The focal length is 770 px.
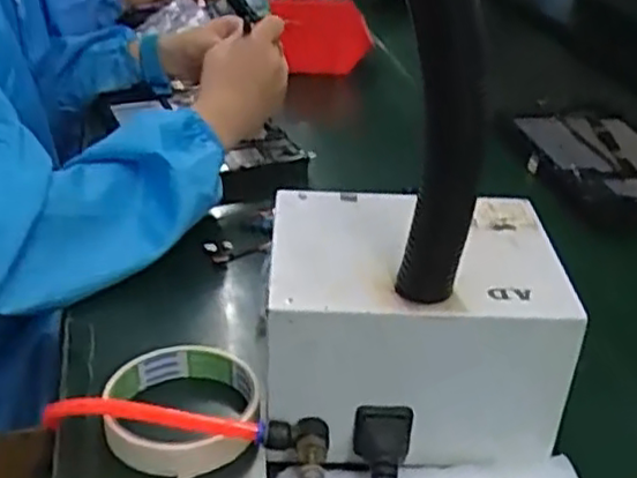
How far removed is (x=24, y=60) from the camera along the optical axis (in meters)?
0.719

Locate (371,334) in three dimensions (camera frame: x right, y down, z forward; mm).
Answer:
(25, 45, 364)

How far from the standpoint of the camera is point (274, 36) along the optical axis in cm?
63.7

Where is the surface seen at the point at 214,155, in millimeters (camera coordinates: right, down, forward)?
(-78, -63, 588)

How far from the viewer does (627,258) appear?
664 millimetres

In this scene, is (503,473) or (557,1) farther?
(557,1)

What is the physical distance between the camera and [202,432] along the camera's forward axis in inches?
15.50

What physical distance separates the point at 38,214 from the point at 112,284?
2.84 inches

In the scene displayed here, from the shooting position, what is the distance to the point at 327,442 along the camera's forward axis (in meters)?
0.382

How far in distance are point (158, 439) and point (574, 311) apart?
0.220 metres

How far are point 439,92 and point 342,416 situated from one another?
17.3 cm

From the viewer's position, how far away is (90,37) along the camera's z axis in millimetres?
763

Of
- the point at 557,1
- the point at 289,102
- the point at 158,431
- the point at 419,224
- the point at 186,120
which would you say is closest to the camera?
the point at 419,224

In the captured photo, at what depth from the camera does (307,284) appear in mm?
377

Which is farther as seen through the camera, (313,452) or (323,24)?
(323,24)

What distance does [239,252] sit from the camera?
0.593 metres

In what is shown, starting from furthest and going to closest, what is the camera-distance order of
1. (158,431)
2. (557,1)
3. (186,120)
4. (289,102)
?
(557,1), (289,102), (186,120), (158,431)

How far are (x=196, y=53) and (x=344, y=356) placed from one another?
471 millimetres

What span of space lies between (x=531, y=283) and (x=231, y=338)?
8.90 inches

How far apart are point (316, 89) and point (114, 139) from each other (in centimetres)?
34.3

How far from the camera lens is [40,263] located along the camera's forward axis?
0.520 metres

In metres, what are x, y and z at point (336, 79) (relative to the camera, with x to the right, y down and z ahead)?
(0.021, -0.185, 0.903)

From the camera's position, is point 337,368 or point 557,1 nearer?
point 337,368
